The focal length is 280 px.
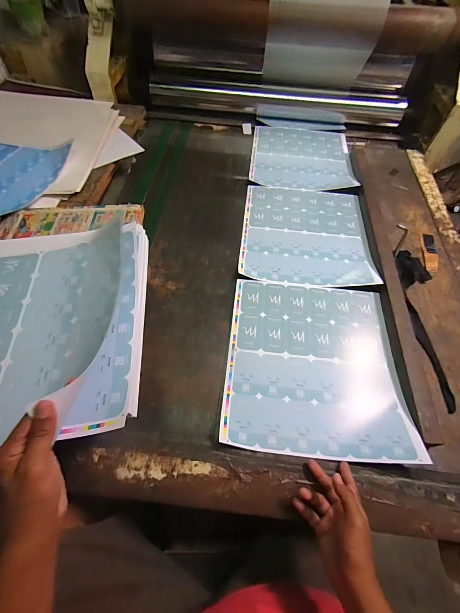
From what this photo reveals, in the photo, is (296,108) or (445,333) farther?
(296,108)

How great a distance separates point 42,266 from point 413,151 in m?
1.31

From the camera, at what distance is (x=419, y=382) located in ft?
1.81

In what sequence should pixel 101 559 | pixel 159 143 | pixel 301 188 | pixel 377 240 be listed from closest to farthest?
1. pixel 101 559
2. pixel 377 240
3. pixel 301 188
4. pixel 159 143

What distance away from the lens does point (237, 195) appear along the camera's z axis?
901 millimetres

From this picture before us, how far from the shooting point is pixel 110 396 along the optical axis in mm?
388

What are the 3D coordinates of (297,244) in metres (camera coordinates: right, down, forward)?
(0.191, -0.175, 0.795)

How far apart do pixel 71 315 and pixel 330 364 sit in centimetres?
50.8

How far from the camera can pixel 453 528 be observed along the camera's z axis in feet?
1.49

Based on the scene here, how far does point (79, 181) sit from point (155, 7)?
792 mm

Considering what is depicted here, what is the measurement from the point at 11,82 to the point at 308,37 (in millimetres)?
1170

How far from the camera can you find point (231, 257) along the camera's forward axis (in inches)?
30.12

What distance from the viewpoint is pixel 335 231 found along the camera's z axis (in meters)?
0.84

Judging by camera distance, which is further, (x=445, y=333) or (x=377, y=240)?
(x=377, y=240)

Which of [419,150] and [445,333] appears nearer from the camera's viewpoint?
[445,333]

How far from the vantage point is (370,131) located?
117.8cm

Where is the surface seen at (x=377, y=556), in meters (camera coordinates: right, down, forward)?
(0.591, 1.005, 1.133)

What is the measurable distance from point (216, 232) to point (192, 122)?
2.086 feet

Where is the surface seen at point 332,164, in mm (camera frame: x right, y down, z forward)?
(370, -514, 1021)

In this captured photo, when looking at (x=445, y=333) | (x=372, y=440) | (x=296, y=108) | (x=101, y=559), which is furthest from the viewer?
(x=296, y=108)

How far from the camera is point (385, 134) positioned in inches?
46.03

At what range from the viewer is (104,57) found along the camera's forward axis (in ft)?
3.14

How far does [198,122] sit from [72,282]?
38.56 inches
